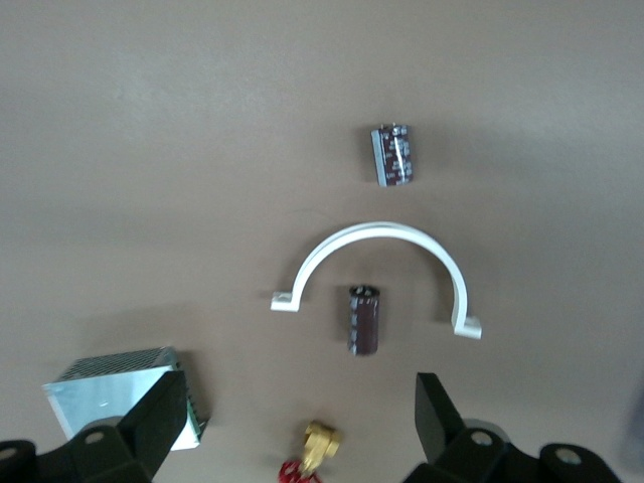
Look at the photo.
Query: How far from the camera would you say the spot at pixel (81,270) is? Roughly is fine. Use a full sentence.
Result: The z-distance from the camera to the spot at pixel (81,270) is 38 centimeters.
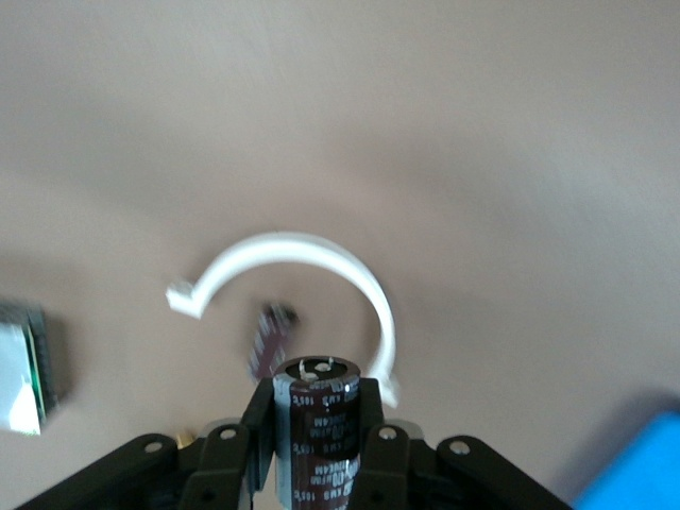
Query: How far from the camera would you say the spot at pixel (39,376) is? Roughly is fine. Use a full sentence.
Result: The z-distance from the camera to the spot at pixel (39,376) is 34 centimeters.
